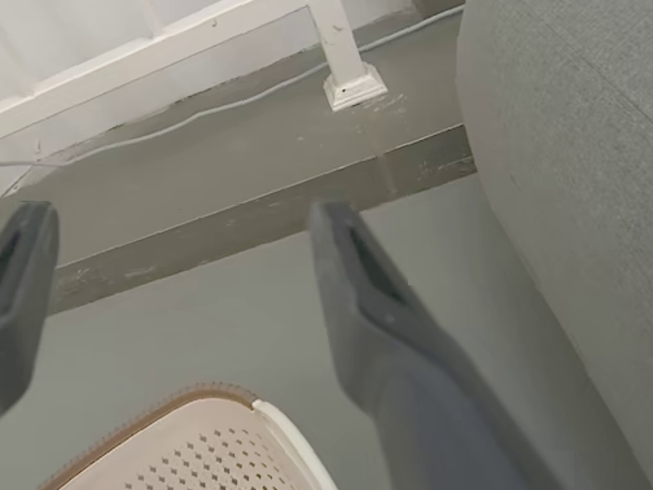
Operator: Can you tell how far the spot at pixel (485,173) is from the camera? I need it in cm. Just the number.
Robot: 57.2
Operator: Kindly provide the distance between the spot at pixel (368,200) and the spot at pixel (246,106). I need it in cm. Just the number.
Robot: 26.4
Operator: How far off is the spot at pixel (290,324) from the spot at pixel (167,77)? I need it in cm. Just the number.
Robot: 52.1
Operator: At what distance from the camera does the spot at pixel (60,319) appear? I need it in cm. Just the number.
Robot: 83.9
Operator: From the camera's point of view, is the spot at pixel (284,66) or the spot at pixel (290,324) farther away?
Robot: spot at pixel (284,66)
